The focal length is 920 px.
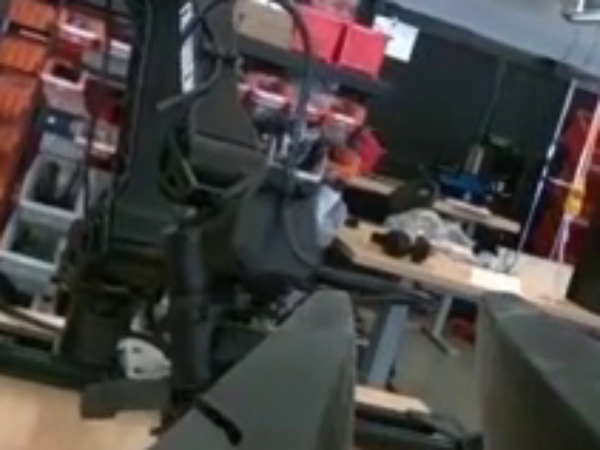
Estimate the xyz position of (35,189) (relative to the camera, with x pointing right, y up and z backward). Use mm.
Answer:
(-758, 105, -2659)

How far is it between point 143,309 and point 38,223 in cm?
186.8

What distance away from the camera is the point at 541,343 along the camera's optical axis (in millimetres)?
90

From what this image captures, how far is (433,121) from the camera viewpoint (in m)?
5.094

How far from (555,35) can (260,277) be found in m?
4.998

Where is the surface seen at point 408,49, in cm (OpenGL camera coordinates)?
(60.4, 97.9, -509.4)

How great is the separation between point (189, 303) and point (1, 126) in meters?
2.190

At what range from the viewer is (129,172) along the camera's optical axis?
0.745 m

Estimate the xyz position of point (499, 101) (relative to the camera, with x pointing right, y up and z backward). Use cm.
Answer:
(111.6, 69.6, -511.3)

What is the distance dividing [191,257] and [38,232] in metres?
2.083

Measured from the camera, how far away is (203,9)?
0.731 metres

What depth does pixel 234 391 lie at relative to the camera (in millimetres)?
79

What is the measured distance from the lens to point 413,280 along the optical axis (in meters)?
2.501

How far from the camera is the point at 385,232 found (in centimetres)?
265.5

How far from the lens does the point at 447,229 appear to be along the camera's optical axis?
2827mm

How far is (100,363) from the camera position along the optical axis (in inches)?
31.37
